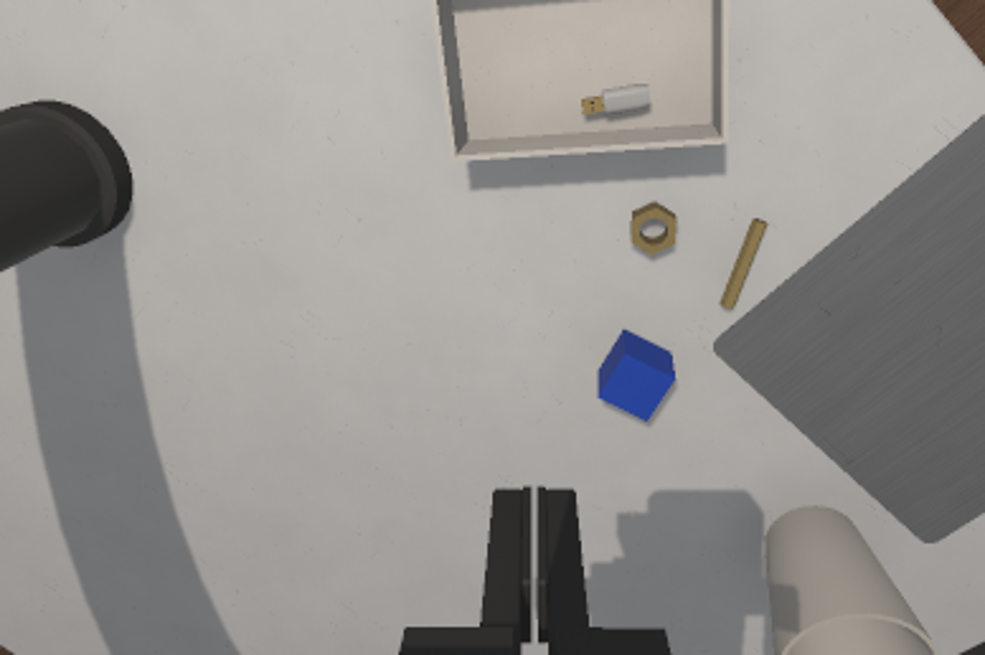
- what's the side-to-side gap from the fingers to the plug
I need it in centimeters. Answer in JSON. Count right as positive.
- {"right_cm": 4.6}
- How far ahead along the tool axis is the nut from the TCP? I need it in centimeters. Answer in JSON.
- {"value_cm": 29.0}
- Determine the left-right offset of the tray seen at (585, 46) from the fingertips. I need it in centimeters. Answer in JSON. Positive means right.
- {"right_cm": 2.8}
- In the direction the fingers point, how far is the tray ahead of the jaws? I need it in centimeters. Answer in JSON.
- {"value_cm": 28.5}
- Is the cup less than 20 cm from where the fingers end? Answer in JSON.
- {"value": false}
- From fingertips to the cube, what's the distance? I need it in centimeters. Answer in JSON.
- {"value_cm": 29.4}
